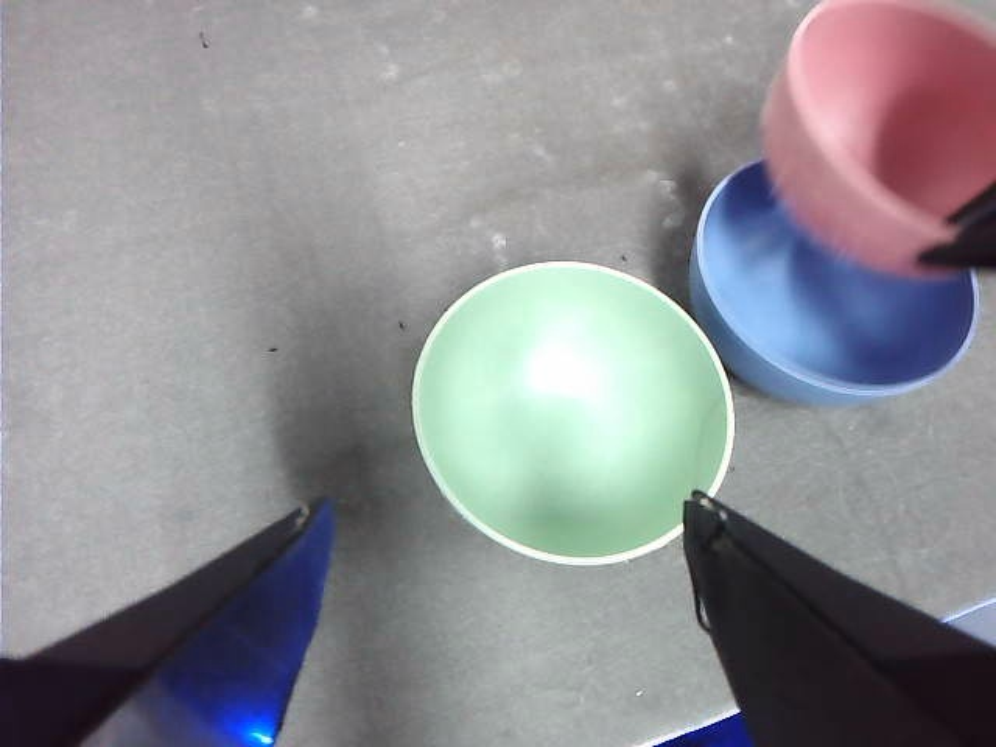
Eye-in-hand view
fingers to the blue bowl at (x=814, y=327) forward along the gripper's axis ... 29.1 cm
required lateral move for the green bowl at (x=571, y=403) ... right
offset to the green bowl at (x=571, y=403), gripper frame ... 3.5 cm right / 8.2 cm down / 24.9 cm forward
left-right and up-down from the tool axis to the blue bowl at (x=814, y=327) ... 18.1 cm right / 5.0 cm down
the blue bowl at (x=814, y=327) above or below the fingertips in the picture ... above
